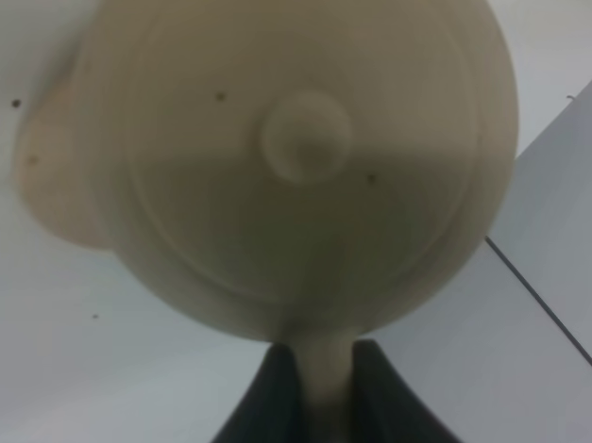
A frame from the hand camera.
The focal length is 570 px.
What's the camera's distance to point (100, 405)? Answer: 39.0 centimeters.
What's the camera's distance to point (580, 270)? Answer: 48.4 centimeters.
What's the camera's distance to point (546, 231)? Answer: 50.1 centimeters.
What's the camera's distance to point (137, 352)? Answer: 35.8 centimeters.
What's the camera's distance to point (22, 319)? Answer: 27.2 centimeters.
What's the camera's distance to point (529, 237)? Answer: 51.0 centimeters.
